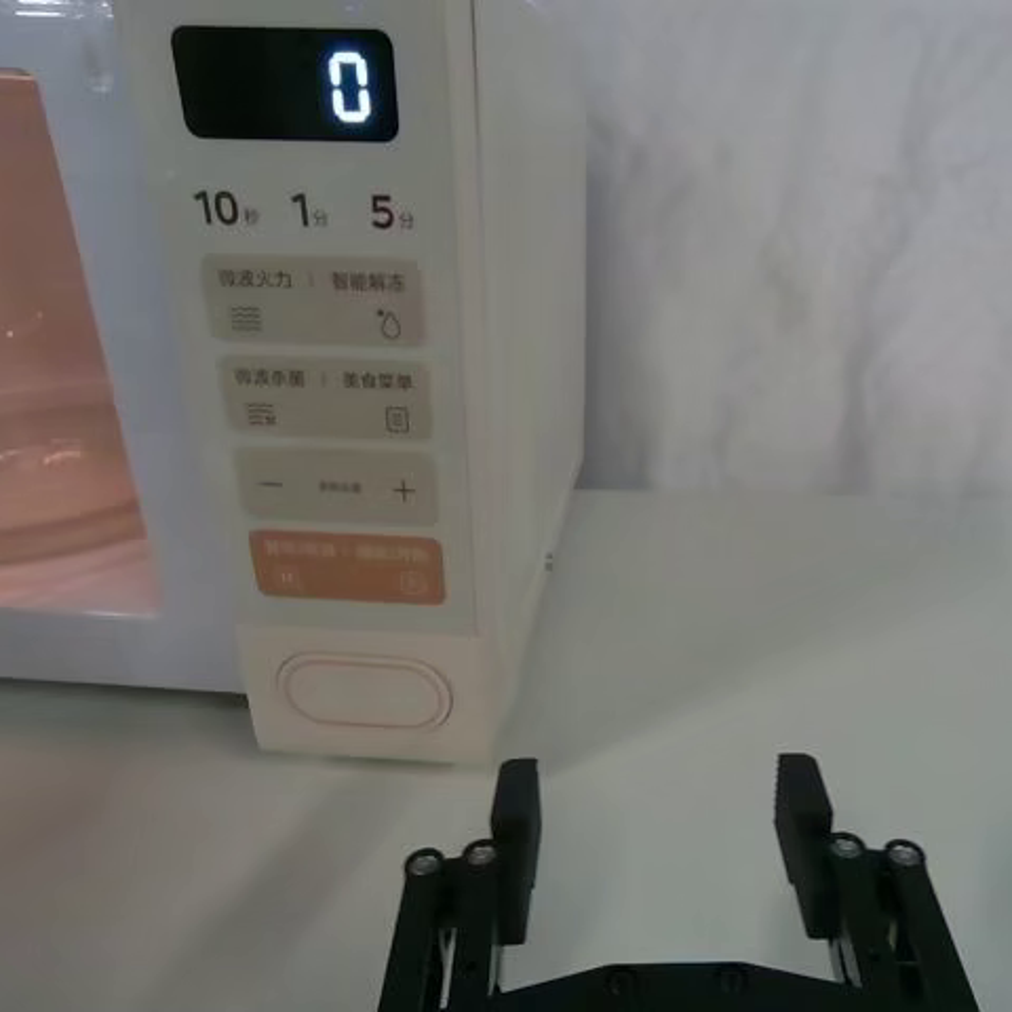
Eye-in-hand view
what length is the wide pill-shaped cream button at [361, 692]
Options: 40 mm | 57 mm
Answer:
57 mm
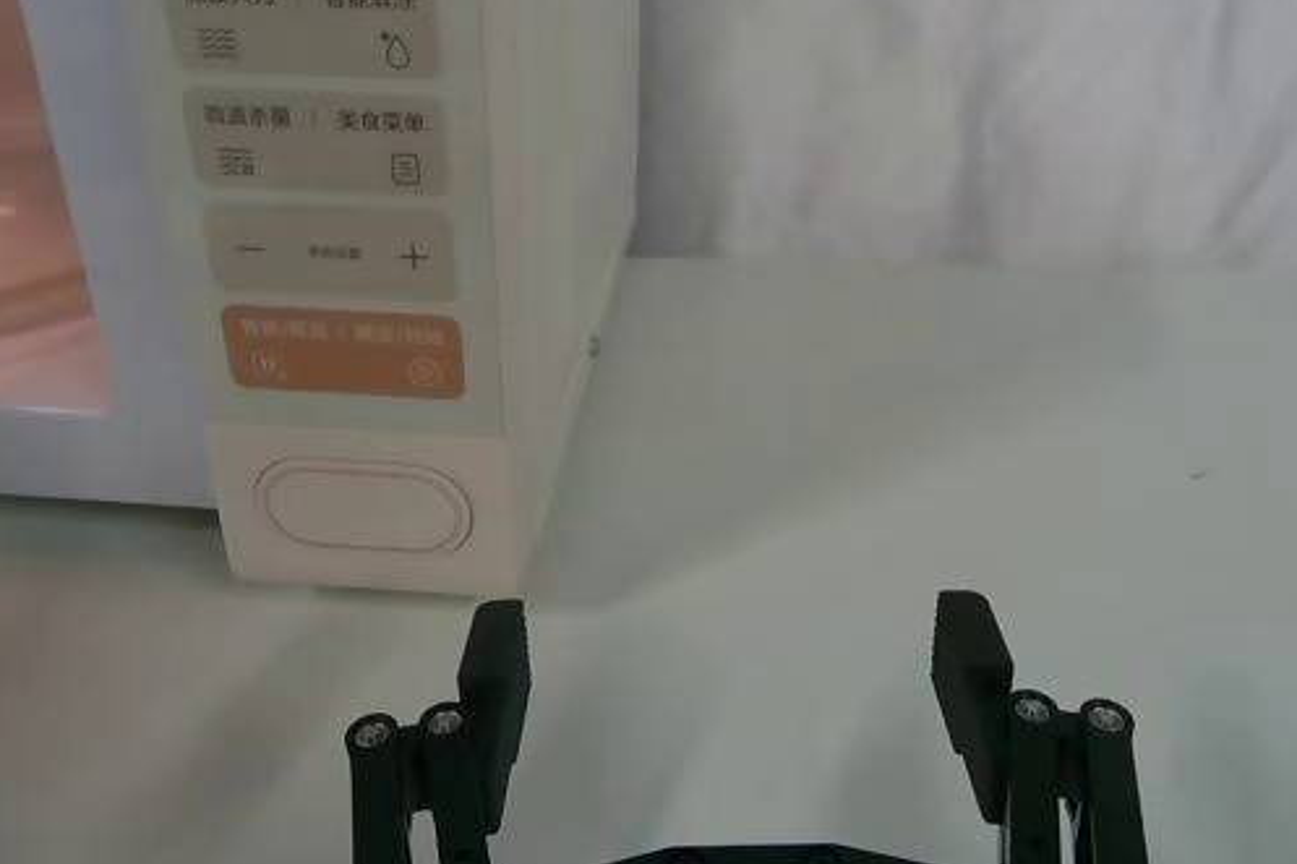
what length is the button at [364, 505]
Options: 33 mm | 56 mm
Answer:
56 mm
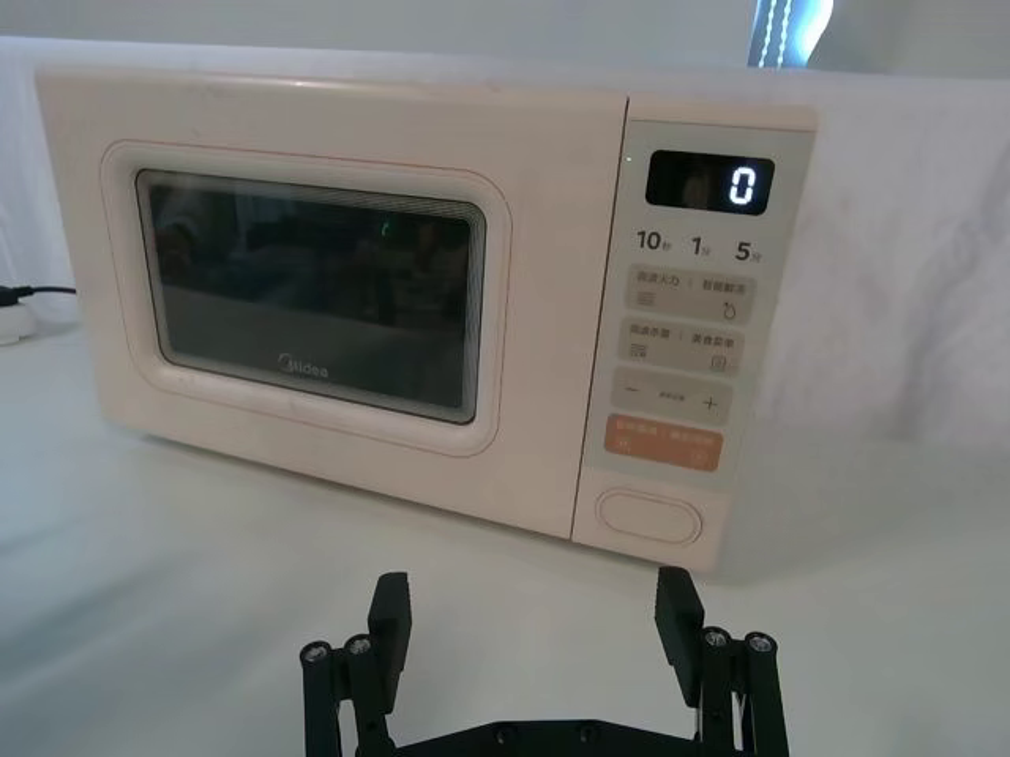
what length is the wide pill-shaped button at [647, 514]
Options: 56 mm | 31 mm
Answer:
56 mm
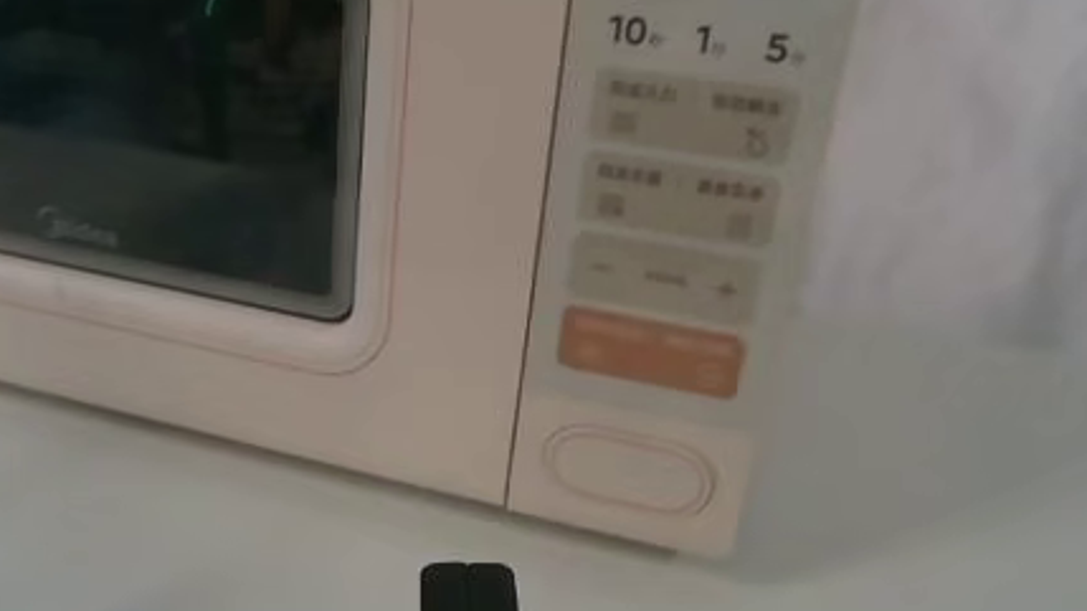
what length is the orange key at [652, 353]
Options: 58 mm | 28 mm
Answer:
58 mm
